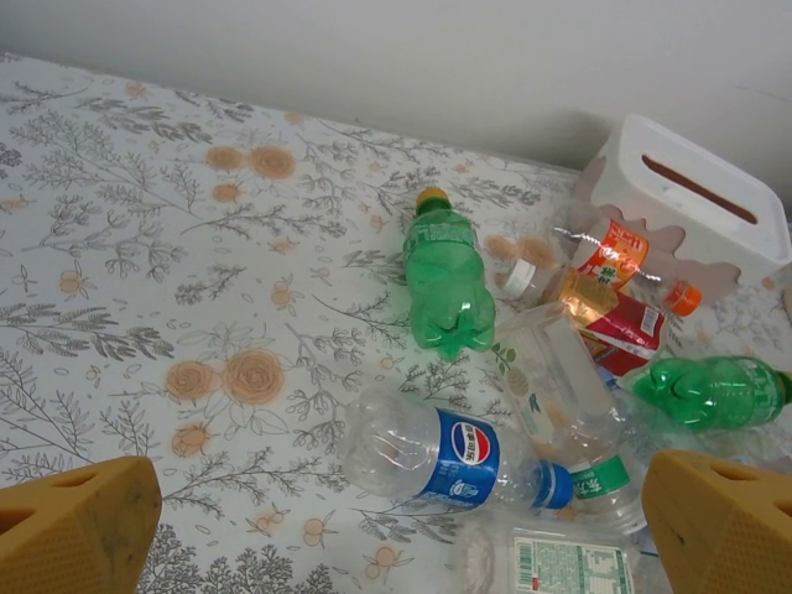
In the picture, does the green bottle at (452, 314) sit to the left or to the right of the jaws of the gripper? Right
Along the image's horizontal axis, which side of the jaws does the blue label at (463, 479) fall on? Right
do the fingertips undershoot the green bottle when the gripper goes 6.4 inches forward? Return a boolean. True
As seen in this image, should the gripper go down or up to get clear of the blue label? Up
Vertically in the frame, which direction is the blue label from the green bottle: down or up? Down
